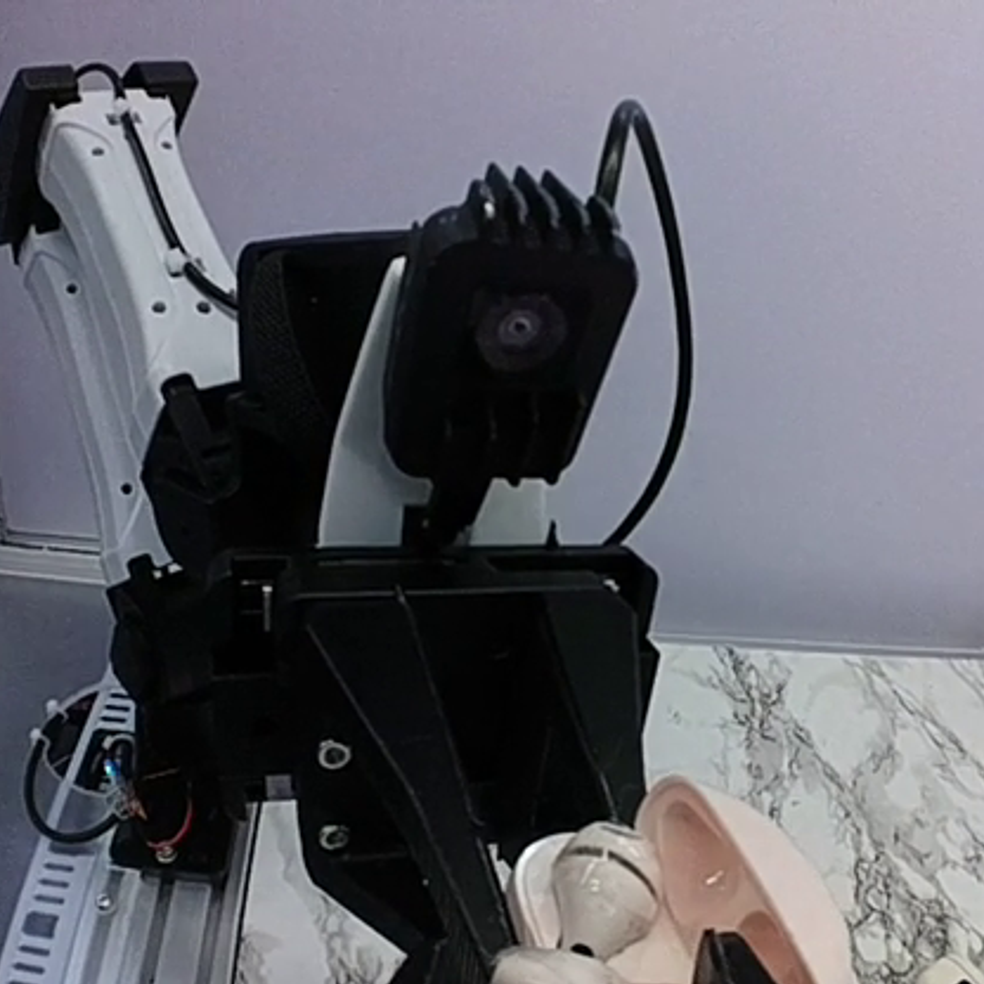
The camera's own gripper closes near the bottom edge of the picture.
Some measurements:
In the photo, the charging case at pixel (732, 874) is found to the right of the gripper.
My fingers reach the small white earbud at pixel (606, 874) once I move 0.3 centimeters right, 0.5 centimeters up and 1.3 centimeters forward.
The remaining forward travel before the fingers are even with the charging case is 1.4 centimeters.
